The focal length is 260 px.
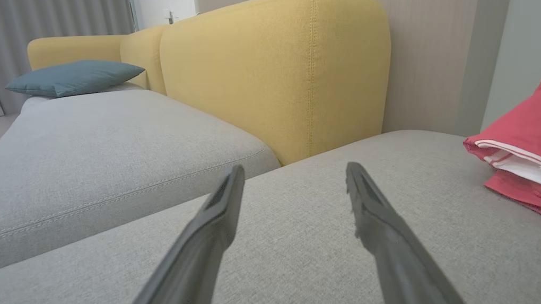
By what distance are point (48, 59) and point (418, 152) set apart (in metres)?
2.710

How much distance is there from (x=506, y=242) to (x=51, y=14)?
147.65 inches

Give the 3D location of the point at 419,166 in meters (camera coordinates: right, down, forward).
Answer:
(0.213, 0.021, 0.352)

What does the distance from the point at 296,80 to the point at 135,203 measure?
1.225ft

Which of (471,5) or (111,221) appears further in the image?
(471,5)

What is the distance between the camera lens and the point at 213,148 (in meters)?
0.544

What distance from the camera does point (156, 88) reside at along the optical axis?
4.909 ft

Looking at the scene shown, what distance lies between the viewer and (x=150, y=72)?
1.506 metres

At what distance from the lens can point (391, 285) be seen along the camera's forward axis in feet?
0.208

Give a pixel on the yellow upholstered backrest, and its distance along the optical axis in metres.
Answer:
(272, 69), 0.588 metres

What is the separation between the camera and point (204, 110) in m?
0.979

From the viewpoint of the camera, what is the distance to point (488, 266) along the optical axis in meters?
0.182

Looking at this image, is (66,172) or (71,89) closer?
(66,172)

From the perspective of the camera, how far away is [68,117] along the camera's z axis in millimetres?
792

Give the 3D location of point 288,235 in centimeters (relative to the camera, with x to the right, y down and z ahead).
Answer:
(1.7, 7.5, 23.3)

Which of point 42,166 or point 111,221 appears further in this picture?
point 42,166

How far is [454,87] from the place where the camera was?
1.849ft

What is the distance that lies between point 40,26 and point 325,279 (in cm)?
365.6
